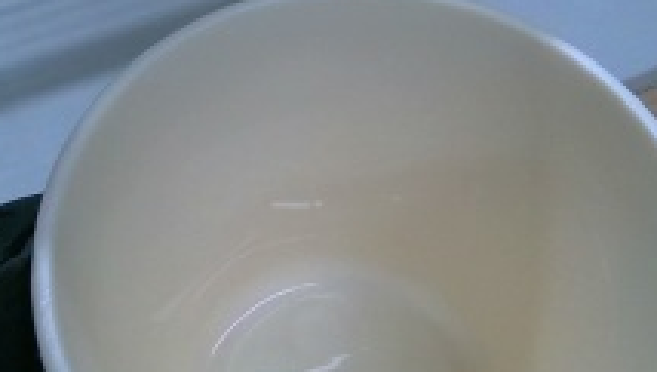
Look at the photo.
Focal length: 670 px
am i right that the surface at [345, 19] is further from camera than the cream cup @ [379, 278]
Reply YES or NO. NO
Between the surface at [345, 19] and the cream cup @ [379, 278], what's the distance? 53 mm
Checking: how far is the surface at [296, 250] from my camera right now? 125 mm
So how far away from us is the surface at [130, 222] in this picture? 91 mm
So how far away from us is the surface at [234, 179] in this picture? 107 mm
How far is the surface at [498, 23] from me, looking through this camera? 96 mm
